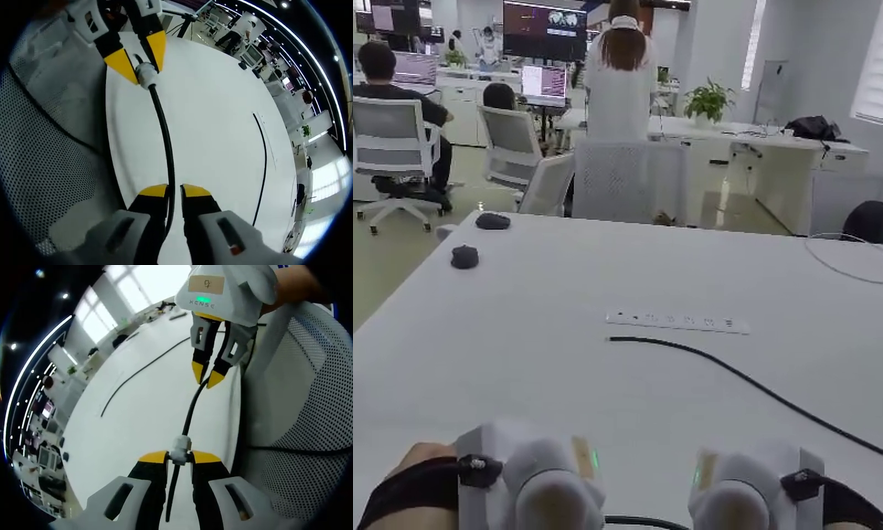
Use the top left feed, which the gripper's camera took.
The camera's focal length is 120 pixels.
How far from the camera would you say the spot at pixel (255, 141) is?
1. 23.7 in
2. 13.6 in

2.

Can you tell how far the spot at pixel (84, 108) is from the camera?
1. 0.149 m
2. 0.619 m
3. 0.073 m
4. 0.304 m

1.

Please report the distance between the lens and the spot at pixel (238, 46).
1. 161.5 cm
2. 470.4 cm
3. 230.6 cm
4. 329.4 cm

3.

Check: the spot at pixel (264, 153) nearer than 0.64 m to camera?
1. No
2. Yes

2.

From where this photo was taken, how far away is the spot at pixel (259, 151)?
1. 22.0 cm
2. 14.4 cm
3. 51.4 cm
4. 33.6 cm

4.

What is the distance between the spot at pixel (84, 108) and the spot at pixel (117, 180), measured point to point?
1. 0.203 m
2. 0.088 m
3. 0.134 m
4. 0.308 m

3.

